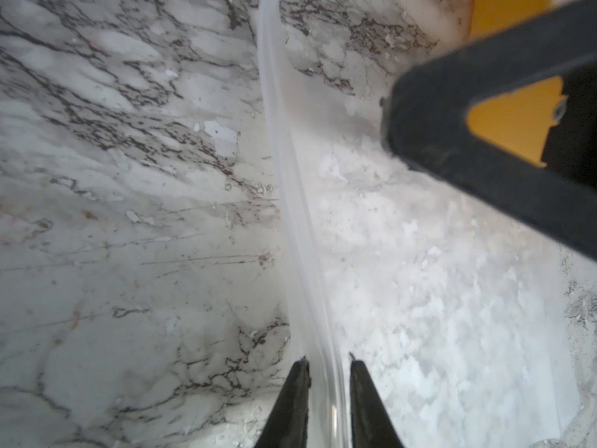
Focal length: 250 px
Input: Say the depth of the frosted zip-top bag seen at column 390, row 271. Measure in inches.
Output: I'd estimate 6.1 in.
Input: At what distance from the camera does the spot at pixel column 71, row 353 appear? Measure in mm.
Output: Depth: 99 mm.
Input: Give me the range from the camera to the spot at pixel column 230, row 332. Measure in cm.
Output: About 11.7 cm.
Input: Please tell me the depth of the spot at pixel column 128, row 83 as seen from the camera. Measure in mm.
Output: I'd estimate 115 mm.
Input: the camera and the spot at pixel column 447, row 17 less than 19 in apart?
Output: yes
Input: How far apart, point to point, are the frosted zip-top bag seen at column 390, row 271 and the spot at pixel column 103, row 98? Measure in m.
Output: Straight line: 0.162 m.
